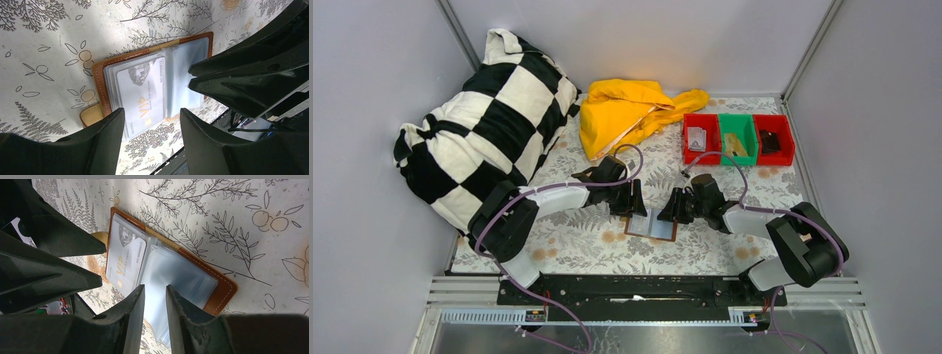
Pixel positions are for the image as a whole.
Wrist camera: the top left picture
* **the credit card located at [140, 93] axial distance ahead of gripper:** 1.8 centimetres
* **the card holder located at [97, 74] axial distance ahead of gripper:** 1.2 centimetres
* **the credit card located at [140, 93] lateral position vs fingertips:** Left by 1.3 centimetres
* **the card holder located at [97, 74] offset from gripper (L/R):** Left by 4.6 centimetres
